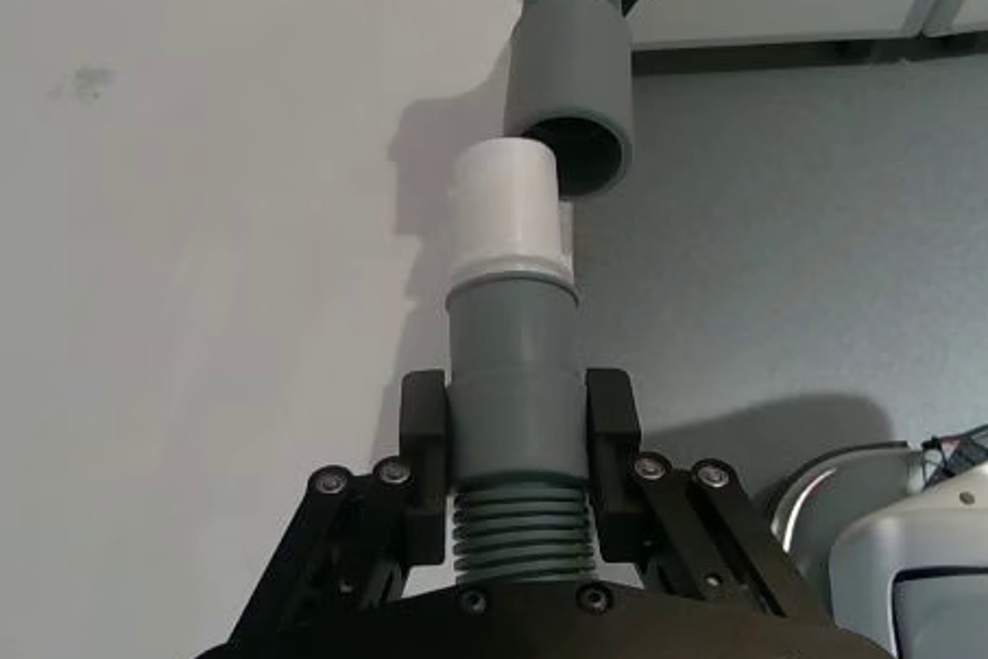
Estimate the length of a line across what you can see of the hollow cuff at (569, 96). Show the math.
True size: about 3.0 cm
Edges: (507, 96), (631, 96)
Size in the image = 631 - 507 = 124 px
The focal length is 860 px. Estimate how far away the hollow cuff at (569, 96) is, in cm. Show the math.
Distance from the camera = focal length * true size / size in the image = 860 * 3.0 / 124 = 20.8 cm
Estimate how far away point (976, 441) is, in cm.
84.4
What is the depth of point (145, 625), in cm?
24.6
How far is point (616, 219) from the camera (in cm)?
115.6
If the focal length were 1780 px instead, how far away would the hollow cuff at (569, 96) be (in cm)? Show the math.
Distance from the camera = focal length * true size / size in the image = 1780 * 3.0 / 124 = 43.1 cm
